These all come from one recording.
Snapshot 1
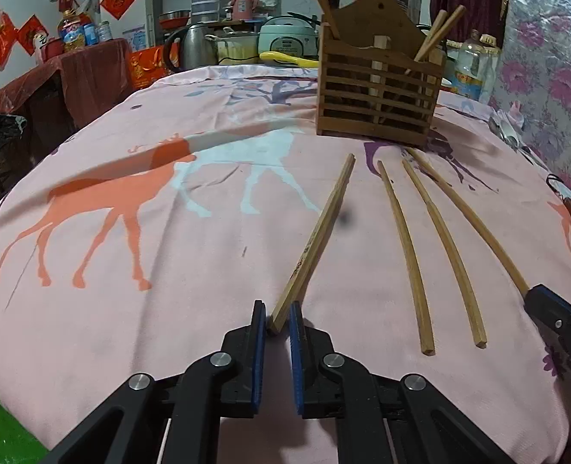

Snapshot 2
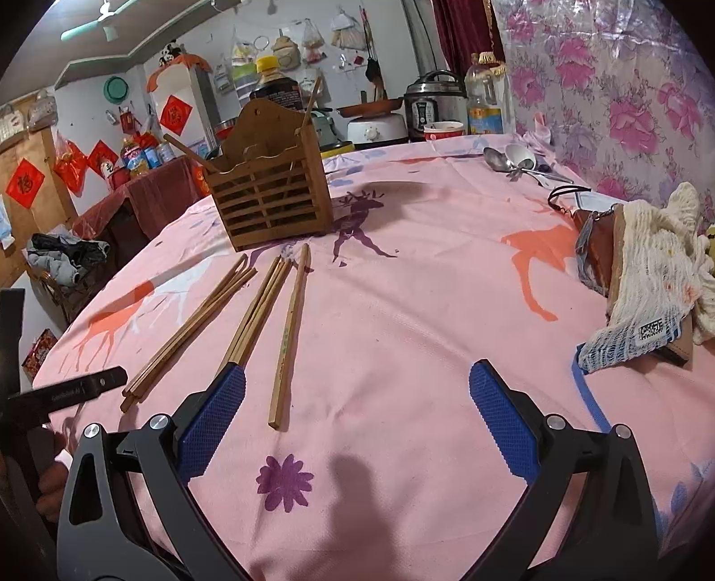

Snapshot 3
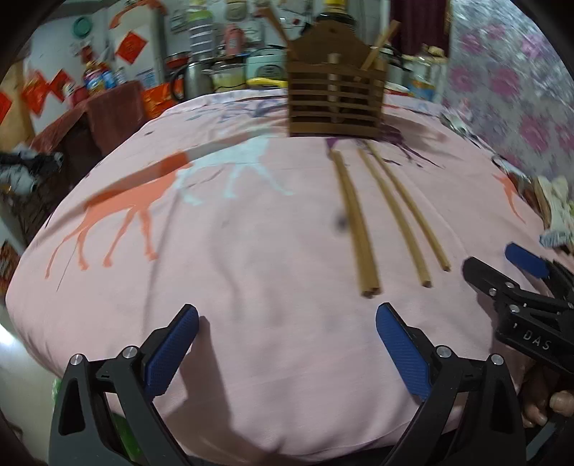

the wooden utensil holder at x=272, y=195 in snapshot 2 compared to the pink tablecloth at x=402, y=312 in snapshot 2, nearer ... The pink tablecloth.
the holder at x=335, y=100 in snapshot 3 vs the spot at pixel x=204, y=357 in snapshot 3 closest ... The spot at pixel x=204, y=357 in snapshot 3.
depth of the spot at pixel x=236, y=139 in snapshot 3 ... 288 mm.
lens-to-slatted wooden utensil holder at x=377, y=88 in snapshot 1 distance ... 256 mm.
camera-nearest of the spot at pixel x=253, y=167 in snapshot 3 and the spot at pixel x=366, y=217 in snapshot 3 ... The spot at pixel x=366, y=217 in snapshot 3.
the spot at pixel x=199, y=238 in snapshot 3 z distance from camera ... 162 mm.
